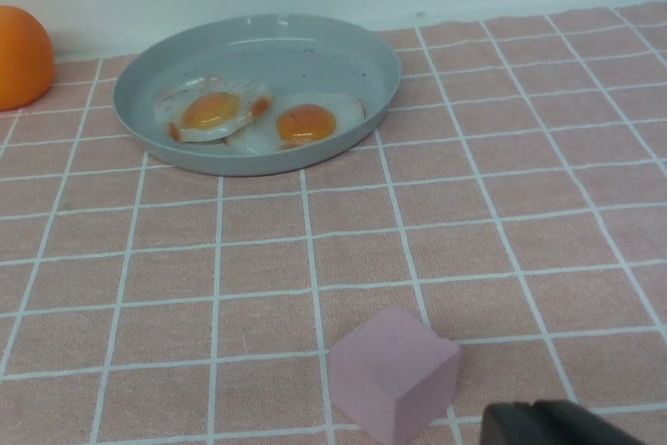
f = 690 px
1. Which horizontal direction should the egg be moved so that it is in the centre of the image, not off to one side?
right
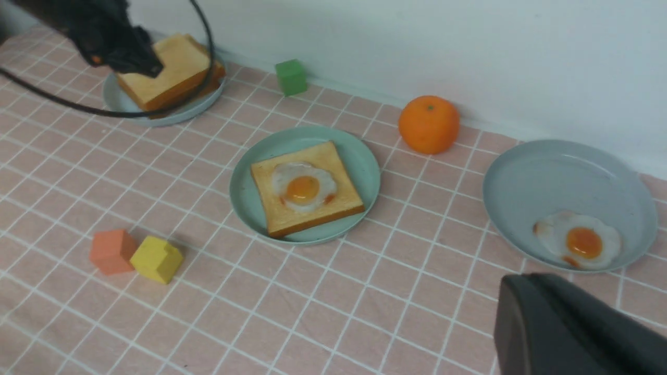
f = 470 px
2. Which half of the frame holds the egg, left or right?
right
